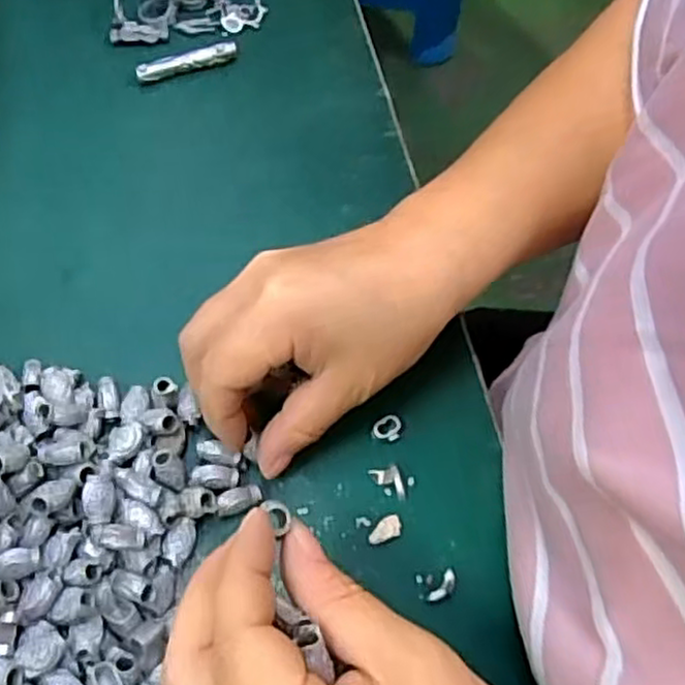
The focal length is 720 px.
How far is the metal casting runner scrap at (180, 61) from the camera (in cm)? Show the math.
Edges: (136, 77), (237, 49)
Actual span ~ 6.3 cm
Span in pixels = sqrt((237 - 136)**2 + (77 - 49)**2) = 105 px
Distance = focal length * actual span / span in pixels = 720 * 6.3 / 105 = 43.2 cm
